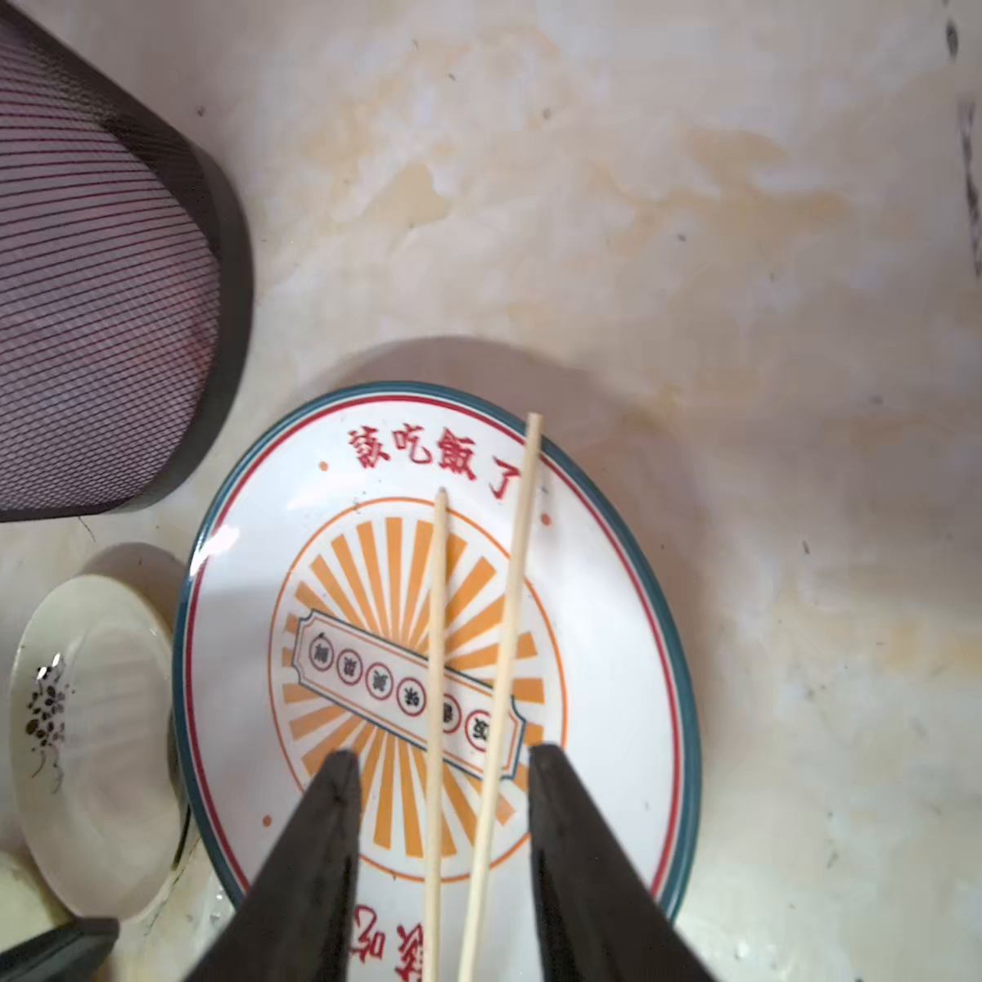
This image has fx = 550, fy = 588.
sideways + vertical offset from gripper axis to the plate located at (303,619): Left 5.5 cm, down 5.7 cm
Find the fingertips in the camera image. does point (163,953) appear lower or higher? Lower
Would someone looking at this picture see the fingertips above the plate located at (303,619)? No
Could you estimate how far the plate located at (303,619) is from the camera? 22.2 cm
